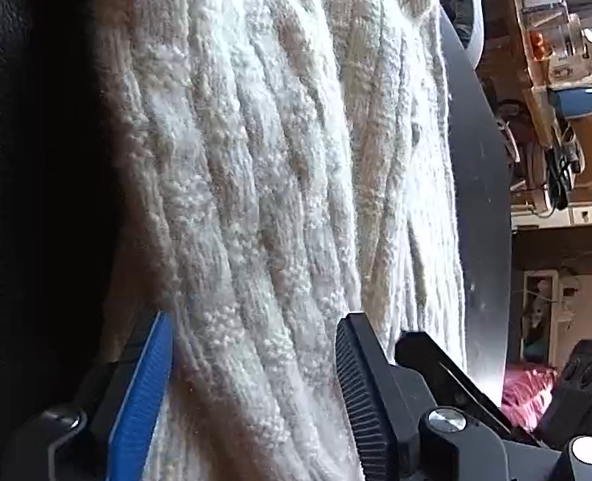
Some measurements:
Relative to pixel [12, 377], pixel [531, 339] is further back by 241.9 cm.
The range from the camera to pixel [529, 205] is 205.2 cm.
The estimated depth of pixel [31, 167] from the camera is 13.6 cm.
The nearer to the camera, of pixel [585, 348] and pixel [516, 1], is pixel [585, 348].
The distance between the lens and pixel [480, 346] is 59.3 cm.
